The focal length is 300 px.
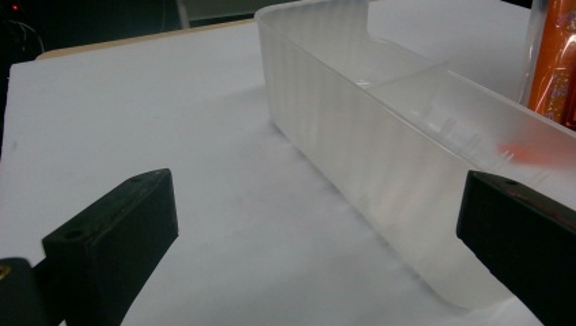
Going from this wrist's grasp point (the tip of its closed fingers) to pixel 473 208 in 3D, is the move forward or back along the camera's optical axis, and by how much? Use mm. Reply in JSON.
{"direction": "back", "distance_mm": 34}

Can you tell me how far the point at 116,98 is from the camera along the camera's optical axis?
29.3 cm

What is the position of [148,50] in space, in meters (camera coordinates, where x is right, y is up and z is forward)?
(-0.174, 0.141, 0.370)

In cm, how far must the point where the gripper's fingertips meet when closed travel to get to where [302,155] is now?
13.0

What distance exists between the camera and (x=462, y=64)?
371 millimetres

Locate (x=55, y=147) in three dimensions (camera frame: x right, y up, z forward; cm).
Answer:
(-19.1, 1.2, 24.0)

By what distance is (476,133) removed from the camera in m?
0.240

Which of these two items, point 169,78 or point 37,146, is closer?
point 37,146

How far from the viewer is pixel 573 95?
241mm

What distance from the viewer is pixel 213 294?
0.162m

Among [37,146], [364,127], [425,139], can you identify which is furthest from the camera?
[37,146]

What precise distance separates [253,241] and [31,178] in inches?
6.87

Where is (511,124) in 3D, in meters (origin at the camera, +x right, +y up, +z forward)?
(0.168, 0.029, 0.218)

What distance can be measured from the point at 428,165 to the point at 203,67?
292mm

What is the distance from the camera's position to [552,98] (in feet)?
0.800

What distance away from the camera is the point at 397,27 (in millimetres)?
449

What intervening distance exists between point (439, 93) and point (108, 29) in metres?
1.658

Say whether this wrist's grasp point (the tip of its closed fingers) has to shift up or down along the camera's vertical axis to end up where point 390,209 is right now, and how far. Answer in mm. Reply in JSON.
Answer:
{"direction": "down", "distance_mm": 20}

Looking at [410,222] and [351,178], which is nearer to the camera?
[410,222]

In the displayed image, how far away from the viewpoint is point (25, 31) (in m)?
1.336

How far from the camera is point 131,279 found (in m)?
0.068

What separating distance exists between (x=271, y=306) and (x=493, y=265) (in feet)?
0.384

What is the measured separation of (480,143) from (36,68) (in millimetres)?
461

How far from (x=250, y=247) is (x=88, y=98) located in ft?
0.778

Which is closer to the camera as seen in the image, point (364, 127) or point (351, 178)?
point (364, 127)

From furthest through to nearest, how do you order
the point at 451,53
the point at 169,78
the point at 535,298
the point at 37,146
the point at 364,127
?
the point at 451,53 > the point at 169,78 > the point at 37,146 > the point at 364,127 > the point at 535,298

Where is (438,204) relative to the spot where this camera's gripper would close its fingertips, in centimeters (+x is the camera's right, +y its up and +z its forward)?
(5.8, -1.2, 2.0)
